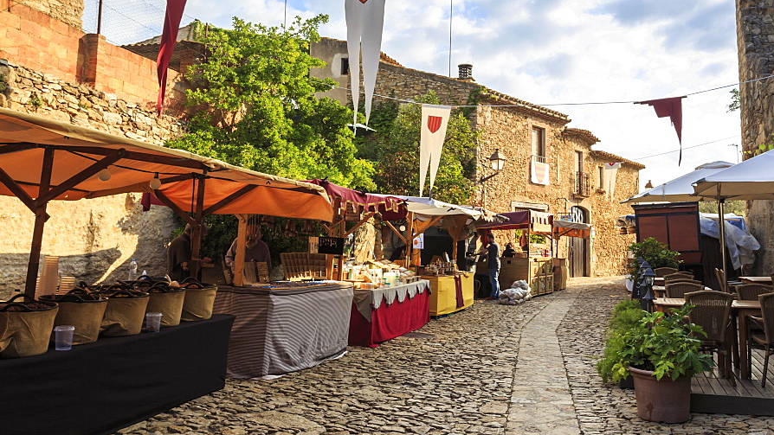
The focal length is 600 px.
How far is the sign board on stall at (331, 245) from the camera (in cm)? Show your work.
Endpoints: (317, 245), (344, 245)
Actual size: about 34.7 cm
Size in the image = 344 - 317 = 27 px
Depth = focal length * actual size / size in the image = 600 * 34.7 / 27 = 771.1 cm
